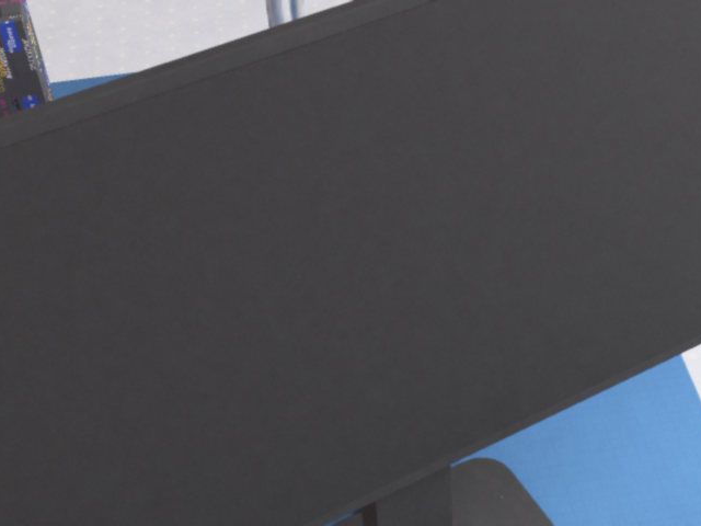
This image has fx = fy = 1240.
The scene depth at point (182, 300) is 0.591 m.
From the viewpoint of this photo, point (366, 373) is 0.687 m away.
Judging by eye, point (145, 354) is 0.600 m from the camera.
The photo places point (26, 77) at a depth of 1.147 m.
As the crow flies, point (26, 77) to point (145, 354) is 0.619 m.
In this image, the depth of point (551, 195) is roughly 0.672 m.
The depth of point (136, 61) is 2.893 m.
